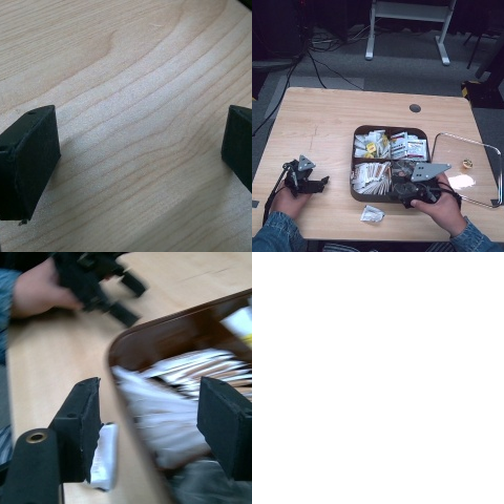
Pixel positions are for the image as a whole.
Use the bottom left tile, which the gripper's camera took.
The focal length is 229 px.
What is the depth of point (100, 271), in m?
0.316
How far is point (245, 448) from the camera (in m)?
0.072
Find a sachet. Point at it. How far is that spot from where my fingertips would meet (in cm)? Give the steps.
Where the fingertips would meet: at (148, 391), depth ≈ 11.2 cm
Sachet: at (105, 457), depth ≈ 19.9 cm
Forward = object depth - fingertip depth = 19.9 - 11.2 = 8.7 cm
Right of the fingertips ≈ -3.0 cm
Down from the fingertips ≈ 6.3 cm
Straight-line distance = √(forward² + right² + down²) = √(8.7² + (-3.0)² + 6.3²) = 11.2 cm
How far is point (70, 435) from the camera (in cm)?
7.0
